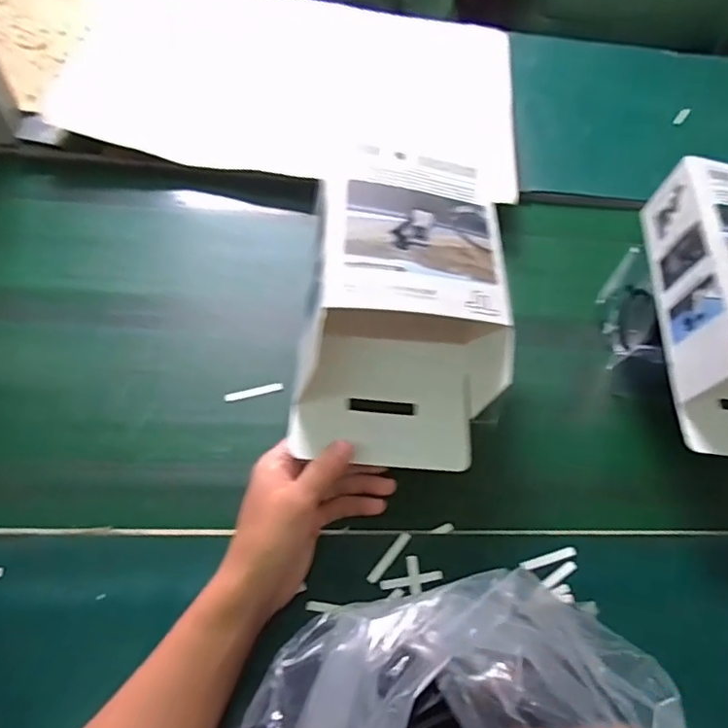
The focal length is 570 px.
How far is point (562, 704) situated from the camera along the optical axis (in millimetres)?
305

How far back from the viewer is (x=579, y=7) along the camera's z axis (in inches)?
55.69

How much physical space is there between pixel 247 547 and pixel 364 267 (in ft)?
0.663

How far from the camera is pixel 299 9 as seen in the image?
868mm

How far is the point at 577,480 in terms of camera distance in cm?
54.2

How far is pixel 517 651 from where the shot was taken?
32.4cm

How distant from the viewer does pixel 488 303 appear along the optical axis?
16.11 inches

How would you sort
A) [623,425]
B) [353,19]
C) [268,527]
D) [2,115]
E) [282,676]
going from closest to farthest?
[282,676], [268,527], [623,425], [2,115], [353,19]

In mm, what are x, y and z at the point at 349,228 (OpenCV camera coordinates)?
(-9, -94, 424)

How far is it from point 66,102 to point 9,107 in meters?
0.058

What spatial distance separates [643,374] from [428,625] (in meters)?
0.380

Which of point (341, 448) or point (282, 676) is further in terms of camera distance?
point (341, 448)

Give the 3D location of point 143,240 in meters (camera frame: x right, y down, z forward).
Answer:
(-0.239, -0.130, 0.669)

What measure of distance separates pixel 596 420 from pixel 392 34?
2.012 ft

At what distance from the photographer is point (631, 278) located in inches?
21.83

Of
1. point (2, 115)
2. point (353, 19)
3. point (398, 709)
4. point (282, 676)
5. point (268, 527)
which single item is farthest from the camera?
point (353, 19)

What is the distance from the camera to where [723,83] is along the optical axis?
0.821 metres

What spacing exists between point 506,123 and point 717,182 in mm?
294

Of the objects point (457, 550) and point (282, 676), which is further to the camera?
point (457, 550)

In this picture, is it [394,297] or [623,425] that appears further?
[623,425]

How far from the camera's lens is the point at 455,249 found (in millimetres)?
433

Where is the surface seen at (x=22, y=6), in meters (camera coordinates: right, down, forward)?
(-0.402, -0.419, 0.770)

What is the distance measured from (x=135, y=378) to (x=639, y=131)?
706 millimetres
